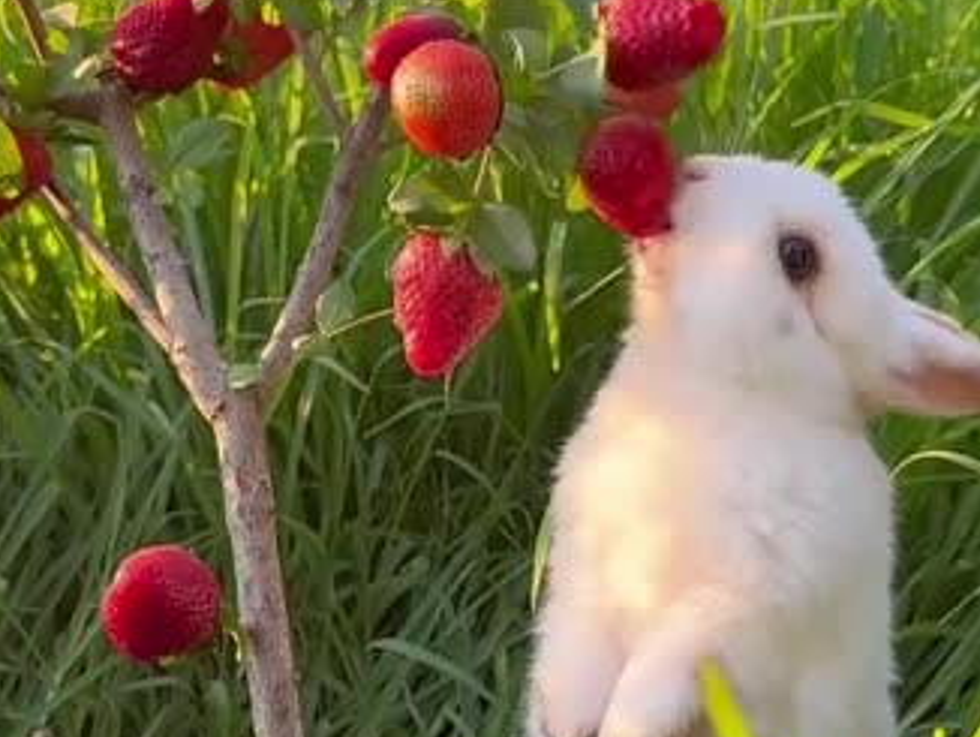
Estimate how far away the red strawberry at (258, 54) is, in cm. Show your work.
Edges: (220, 51), (295, 50)
Real span ≈ 2.1 cm
Span in pixels = √((295 - 220)² + (51 - 50)²) = 75 px
Focal length ≈ 4060 px
Distance from the camera = focal length × real span / span in pixels = 4060 × 2.1 / 75 = 113.7 cm
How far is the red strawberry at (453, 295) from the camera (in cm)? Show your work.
Edges: (430, 231), (430, 377)
Real span ≈ 3.8 cm
Span in pixels = 377 - 231 = 146 px
Distance from the camera = focal length × real span / span in pixels = 4060 × 3.8 / 146 = 105.7 cm
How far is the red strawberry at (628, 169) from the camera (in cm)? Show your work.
Edges: (628, 113), (628, 238)
Real span ≈ 3.4 cm
Span in pixels = 238 - 113 = 125 px
Distance from the camera = focal length × real span / span in pixels = 4060 × 3.4 / 125 = 110.4 cm
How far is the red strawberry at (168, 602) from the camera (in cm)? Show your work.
Edges: (100, 603), (221, 602)
Real span ≈ 3.2 cm
Span in pixels = √((221 - 100)² + (603 - 602)²) = 121 px
Distance from the camera = focal length × real span / span in pixels = 4060 × 3.2 / 121 = 107.4 cm
